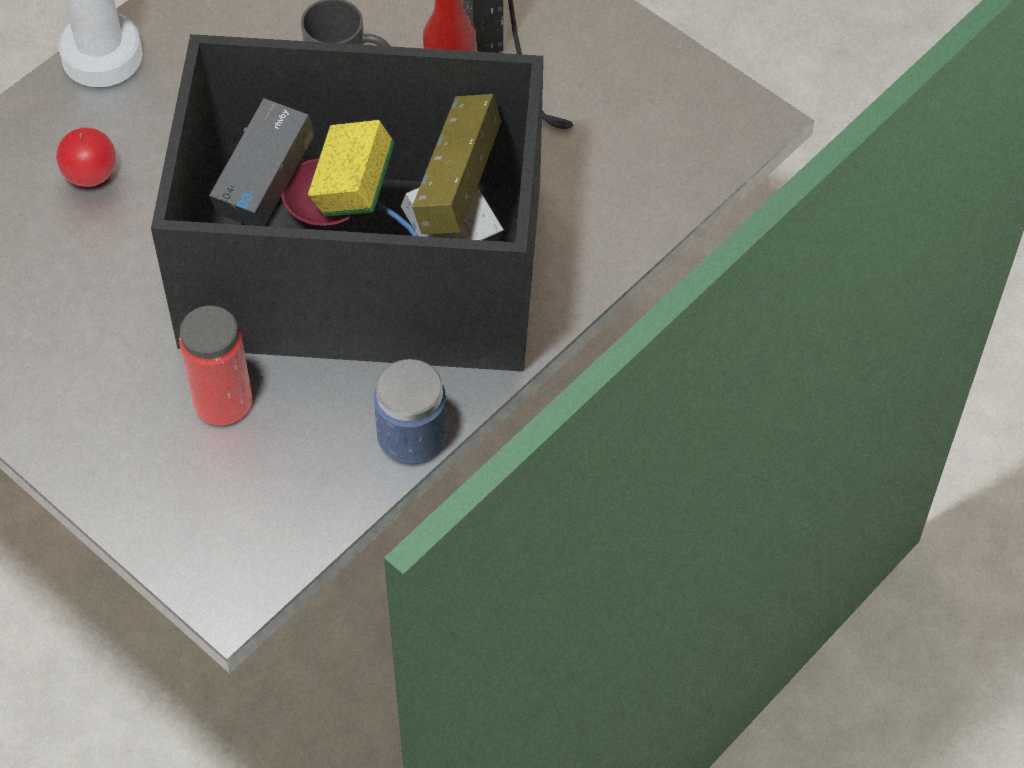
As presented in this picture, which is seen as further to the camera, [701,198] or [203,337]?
[701,198]

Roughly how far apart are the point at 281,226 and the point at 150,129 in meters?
0.33

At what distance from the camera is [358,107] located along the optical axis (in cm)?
243.1

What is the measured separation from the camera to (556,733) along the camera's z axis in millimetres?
2214

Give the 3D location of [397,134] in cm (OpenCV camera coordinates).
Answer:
(-12.8, -27.9, 246.6)

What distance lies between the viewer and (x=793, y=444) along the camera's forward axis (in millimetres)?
2253

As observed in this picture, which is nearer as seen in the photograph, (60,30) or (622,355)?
(622,355)

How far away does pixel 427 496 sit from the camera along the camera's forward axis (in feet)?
10.21

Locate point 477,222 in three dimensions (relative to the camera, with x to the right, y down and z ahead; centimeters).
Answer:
(-3.6, -17.1, 233.3)

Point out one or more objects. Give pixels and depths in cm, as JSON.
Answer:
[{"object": "sponge", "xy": [351, 168], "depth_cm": 229.7}]

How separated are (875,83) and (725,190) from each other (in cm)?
107.9

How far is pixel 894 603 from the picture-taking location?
3026mm

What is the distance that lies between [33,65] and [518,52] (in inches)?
46.98

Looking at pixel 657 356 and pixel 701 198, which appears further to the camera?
pixel 701 198

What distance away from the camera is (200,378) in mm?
2279

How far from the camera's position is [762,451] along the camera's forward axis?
2179 mm

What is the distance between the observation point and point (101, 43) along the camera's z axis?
257.4cm

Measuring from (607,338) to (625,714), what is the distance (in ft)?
3.19
